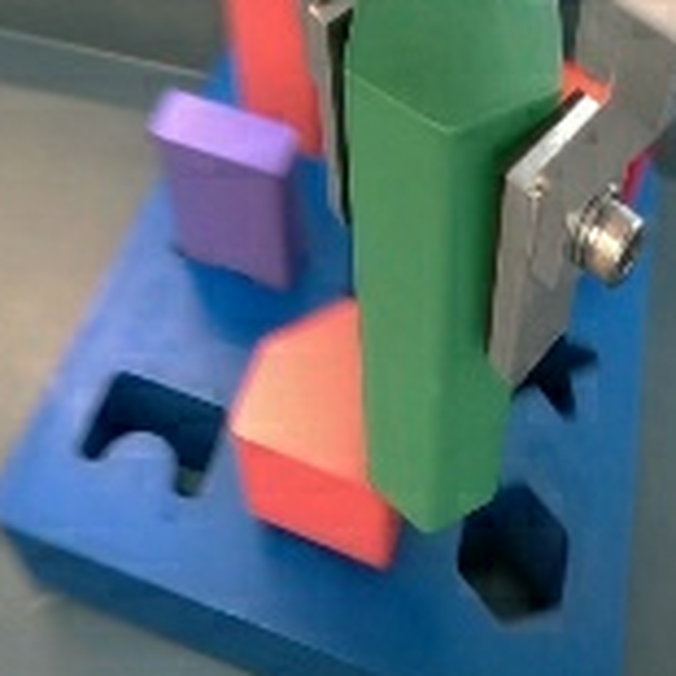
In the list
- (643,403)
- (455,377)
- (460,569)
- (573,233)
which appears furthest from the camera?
(643,403)

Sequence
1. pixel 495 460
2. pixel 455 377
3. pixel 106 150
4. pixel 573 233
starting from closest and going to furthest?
pixel 573 233 → pixel 455 377 → pixel 495 460 → pixel 106 150

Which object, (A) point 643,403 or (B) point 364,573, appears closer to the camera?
(B) point 364,573

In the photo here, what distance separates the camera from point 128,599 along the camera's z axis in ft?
0.864

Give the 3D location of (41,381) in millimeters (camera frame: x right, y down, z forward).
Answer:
(-142, 16, 343)

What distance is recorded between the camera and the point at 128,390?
0.289m

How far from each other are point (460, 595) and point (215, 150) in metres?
0.154

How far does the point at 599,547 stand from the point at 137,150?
1.021 feet

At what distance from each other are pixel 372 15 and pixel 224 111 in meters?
0.157

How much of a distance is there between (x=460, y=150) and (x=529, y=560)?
7.69 inches

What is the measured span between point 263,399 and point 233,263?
3.87 inches

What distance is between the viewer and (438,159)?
11.6cm

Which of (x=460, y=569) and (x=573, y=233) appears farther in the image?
(x=460, y=569)

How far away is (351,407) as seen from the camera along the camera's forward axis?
212mm

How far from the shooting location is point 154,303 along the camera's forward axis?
0.299 m

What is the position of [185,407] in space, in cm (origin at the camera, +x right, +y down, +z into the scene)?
(-6.1, 2.2, 28.3)

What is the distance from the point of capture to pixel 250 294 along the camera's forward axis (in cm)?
30.0

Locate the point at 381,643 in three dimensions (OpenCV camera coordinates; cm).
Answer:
(1.5, 7.8, 22.9)

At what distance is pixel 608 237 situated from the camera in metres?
0.106

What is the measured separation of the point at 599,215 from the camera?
0.107 m

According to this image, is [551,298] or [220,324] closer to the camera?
[551,298]

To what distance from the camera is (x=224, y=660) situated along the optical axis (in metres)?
0.273

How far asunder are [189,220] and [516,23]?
193 millimetres
